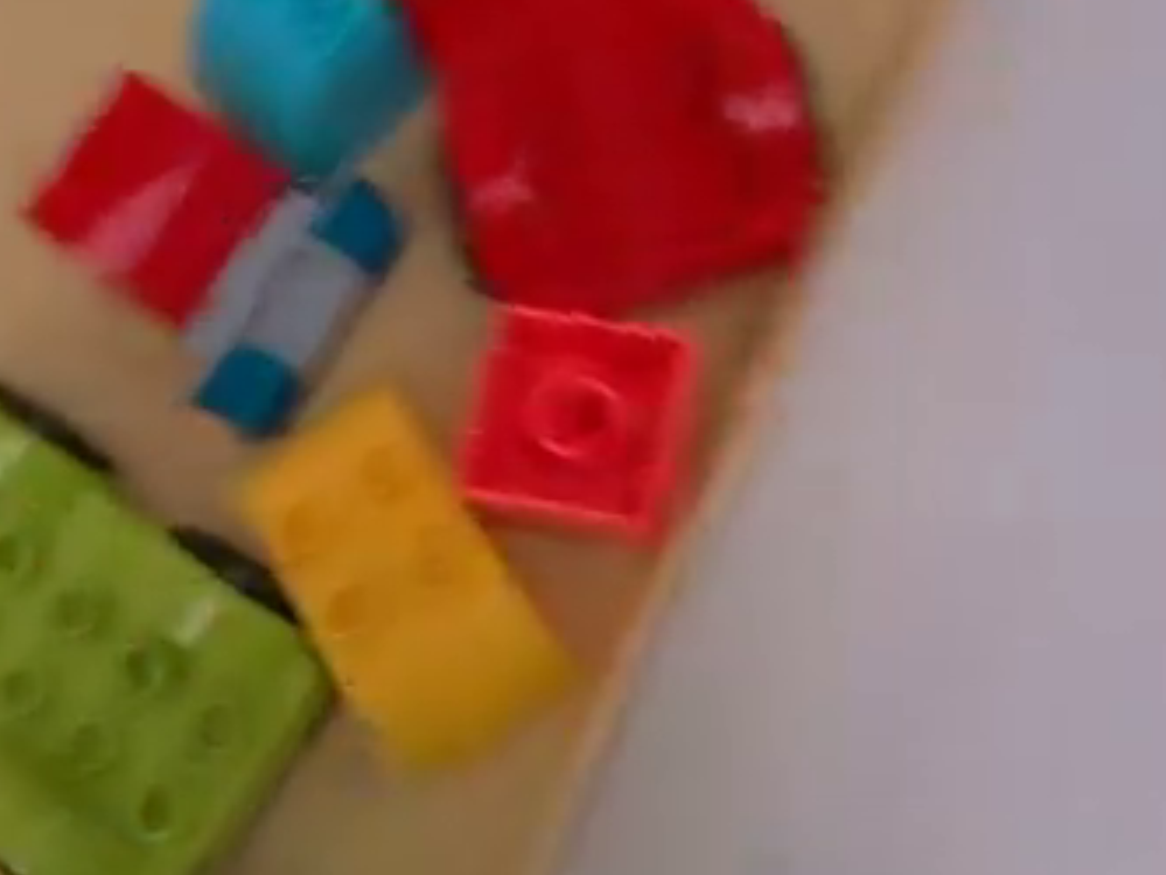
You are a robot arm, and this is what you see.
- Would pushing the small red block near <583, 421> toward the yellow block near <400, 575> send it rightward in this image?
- no
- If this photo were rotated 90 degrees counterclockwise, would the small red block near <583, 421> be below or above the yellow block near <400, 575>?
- above
